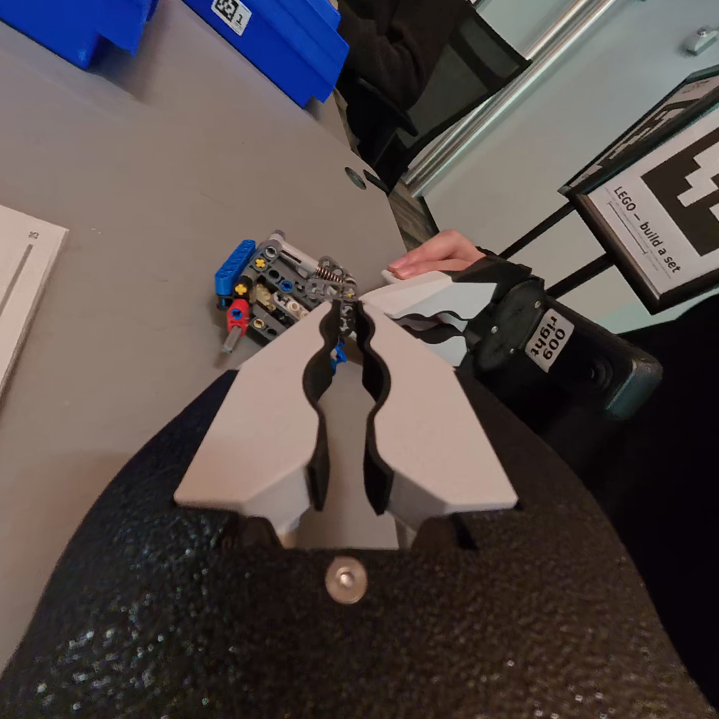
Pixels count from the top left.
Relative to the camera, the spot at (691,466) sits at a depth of 254 mm.
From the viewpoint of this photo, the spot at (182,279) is 167 mm away.
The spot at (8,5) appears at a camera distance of 158 mm.
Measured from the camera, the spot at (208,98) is 268 mm away.
